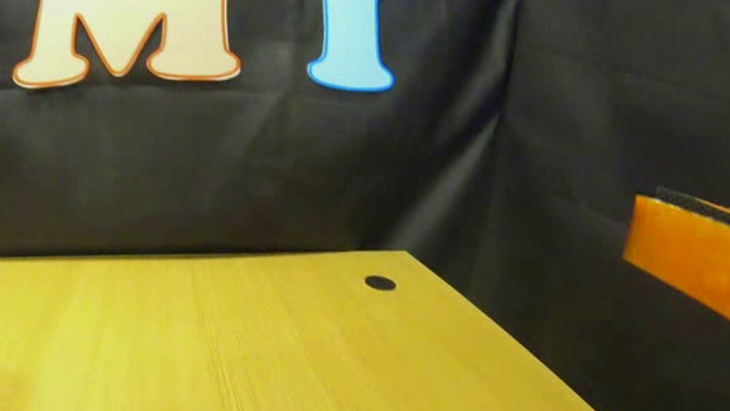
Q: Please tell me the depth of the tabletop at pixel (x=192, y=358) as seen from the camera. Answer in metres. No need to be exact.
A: 0.39m
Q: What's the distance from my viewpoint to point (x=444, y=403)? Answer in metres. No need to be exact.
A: 0.41m
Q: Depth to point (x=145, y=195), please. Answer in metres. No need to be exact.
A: 0.59m
